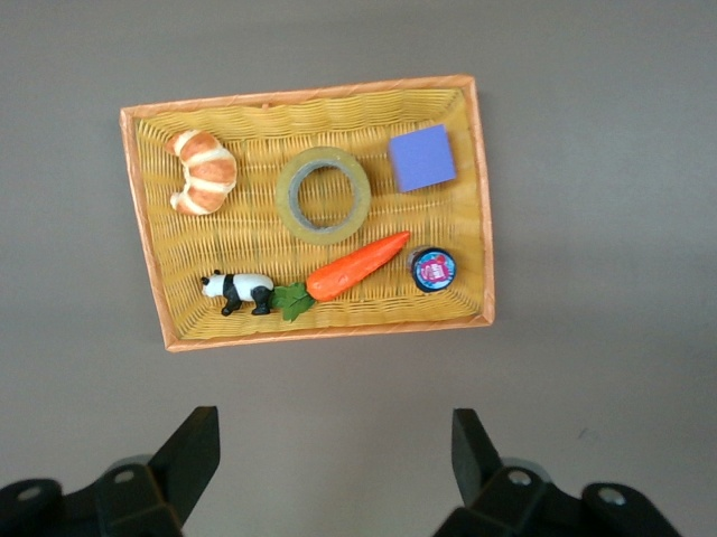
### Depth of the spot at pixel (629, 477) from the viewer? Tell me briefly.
It's about 59.8 cm away.

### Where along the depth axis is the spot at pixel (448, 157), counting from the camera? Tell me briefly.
47.7 cm, roughly.

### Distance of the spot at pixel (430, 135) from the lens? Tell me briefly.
About 47.4 cm from the camera.

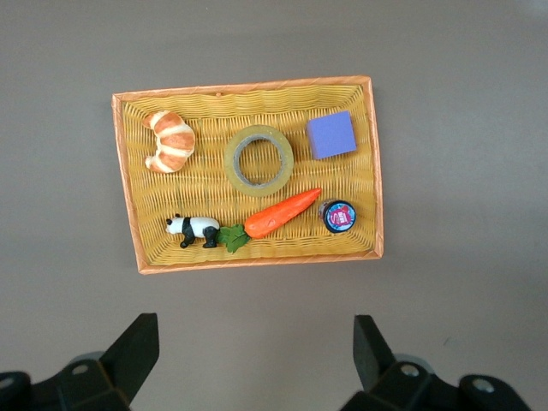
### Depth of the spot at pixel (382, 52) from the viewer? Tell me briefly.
It's about 54.9 cm away.

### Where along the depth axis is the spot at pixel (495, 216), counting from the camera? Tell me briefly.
57.8 cm, roughly.

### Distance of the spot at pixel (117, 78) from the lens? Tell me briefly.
About 55.3 cm from the camera.

